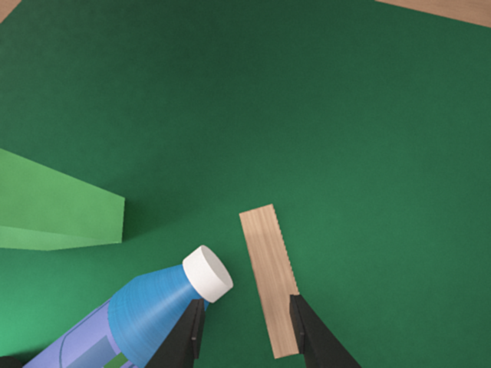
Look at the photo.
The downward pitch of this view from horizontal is 69 deg.
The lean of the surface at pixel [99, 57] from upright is 90 deg.
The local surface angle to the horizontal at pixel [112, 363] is 21 deg.
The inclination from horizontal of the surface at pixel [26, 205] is 90 deg.
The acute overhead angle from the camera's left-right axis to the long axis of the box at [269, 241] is 76 deg.
